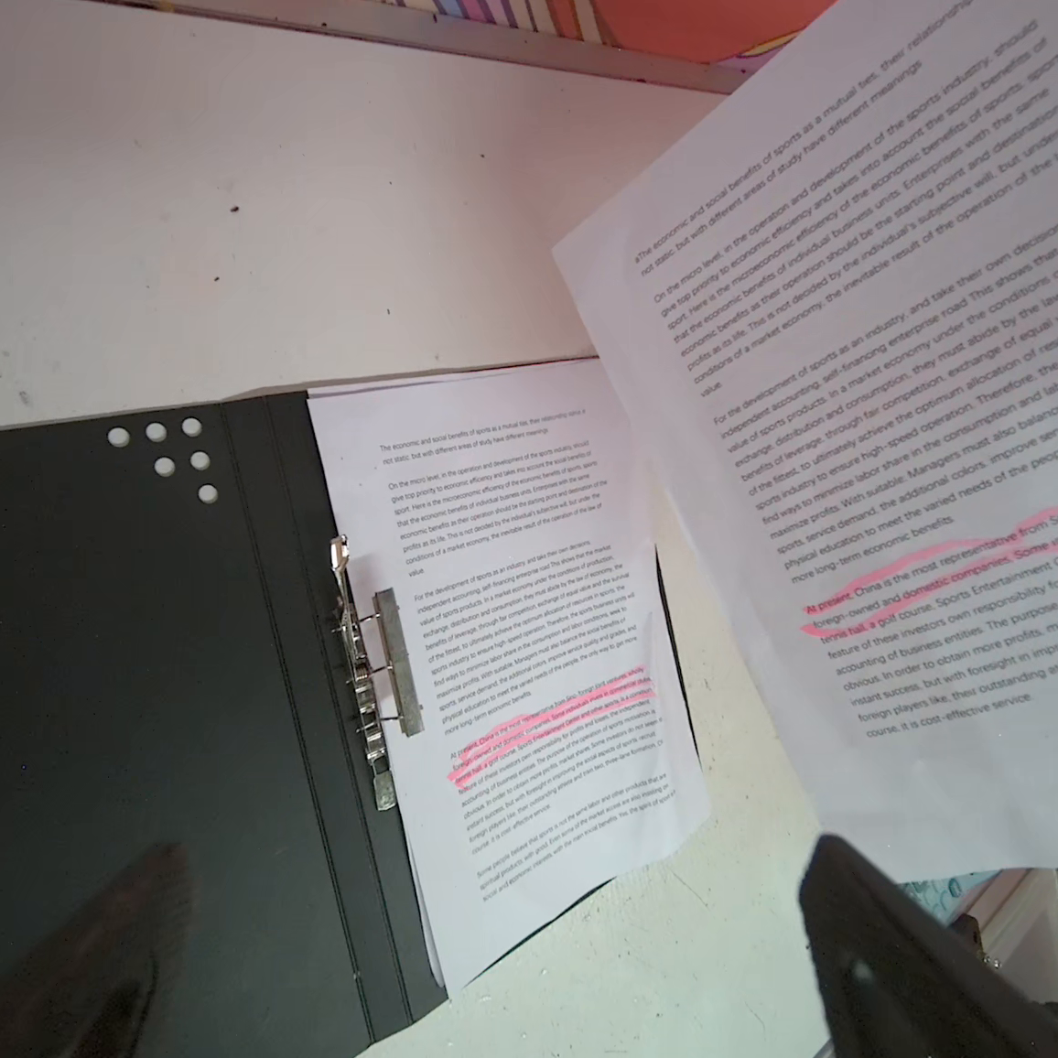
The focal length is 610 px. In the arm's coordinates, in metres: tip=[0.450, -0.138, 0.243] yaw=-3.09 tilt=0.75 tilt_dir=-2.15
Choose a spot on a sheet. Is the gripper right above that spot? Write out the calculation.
Sheet: at (485, 486)
Where the gripper would land: (246, 702)
Error right in the image ~ 0.127 m
Error up in the image ~ 0.108 m
Image right, in the arm's axes = (cos(yaw), sin(yaw)) = (cos(-3.09), sin(-3.09)) = (-0.999, -0.052)
Image up, in the arm's axes = (-sin(yaw), cos(yaw)) = (0.052, -0.999)
Move = error right * image right + error up * image up = 0.127 * (-0.999, -0.052) + 0.108 * (0.052, -0.999) = (-0.121, -0.114) m
New position = tip + move = (0.450, -0.138) + (-0.121, -0.114) = (0.329, -0.252) m
Distance to move = sqrt((-0.121)**2 + (-0.114)**2) = 0.166 m
Lined up (within 0.02 m)? 0.166 >= 0.02, so no
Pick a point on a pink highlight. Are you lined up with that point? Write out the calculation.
Pink highlight: at (631, 688)
Where the gripper would land: (246, 702)
Error right in the image ~ 0.234 m
Error up in the image ~ -0.007 m (as if seen from straight overhead; perspective puts the point's pixel above the landing spot)
Image right, in the arm's axes = (cos(yaw), sin(yaw)) = (cos(-3.09), sin(-3.09)) = (-0.999, -0.052)
Image up, in the arm's axes = (-sin(yaw), cos(yaw)) = (0.052, -0.999)
Move = error right * image right + error up * image up = 0.234 * (-0.999, -0.052) + (-0.007) * (0.052, -0.999) = (-0.234, -0.005) m
New position = tip + move = (0.450, -0.138) + (-0.234, -0.005) = (0.216, -0.143) m
Distance to move = sqrt((-0.234)**2 + (-0.005)**2) = 0.234 m
Lined up (within 0.02 m)? 0.234 >= 0.02, so no
